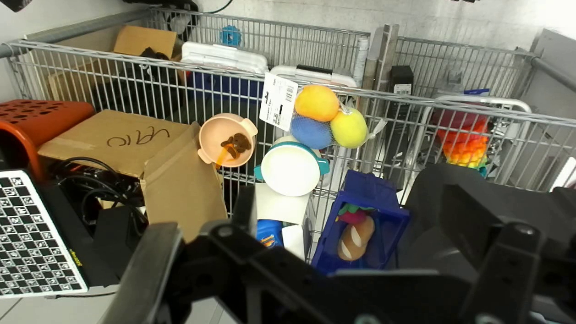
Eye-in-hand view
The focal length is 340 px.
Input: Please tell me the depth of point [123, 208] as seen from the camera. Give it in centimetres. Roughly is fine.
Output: 61 centimetres
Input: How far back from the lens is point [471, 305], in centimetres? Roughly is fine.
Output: 7 centimetres
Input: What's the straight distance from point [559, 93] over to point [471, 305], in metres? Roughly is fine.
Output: 1.15 metres
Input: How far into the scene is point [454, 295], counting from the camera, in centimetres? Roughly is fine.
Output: 9 centimetres
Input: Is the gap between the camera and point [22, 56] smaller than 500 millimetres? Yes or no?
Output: no
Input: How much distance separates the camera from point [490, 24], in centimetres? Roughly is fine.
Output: 116 centimetres
